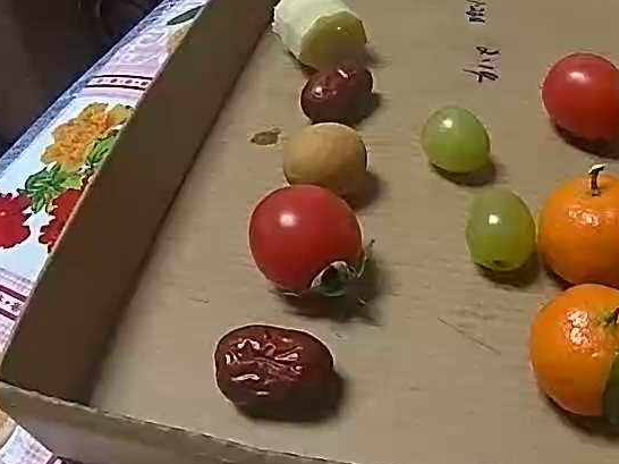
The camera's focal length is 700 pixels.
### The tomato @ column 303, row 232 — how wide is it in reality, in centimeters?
Looks like 3.2 centimeters.

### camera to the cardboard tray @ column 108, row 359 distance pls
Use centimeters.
It's roughly 21.0 centimeters from the lens.

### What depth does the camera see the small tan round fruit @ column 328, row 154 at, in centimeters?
The camera is 22.4 centimeters from the small tan round fruit @ column 328, row 154.

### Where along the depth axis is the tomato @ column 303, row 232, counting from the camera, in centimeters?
That's 19.5 centimeters.

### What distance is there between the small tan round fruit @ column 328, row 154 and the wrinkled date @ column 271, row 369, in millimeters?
About 80 millimeters.

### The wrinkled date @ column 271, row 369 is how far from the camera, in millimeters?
181 millimeters or so.

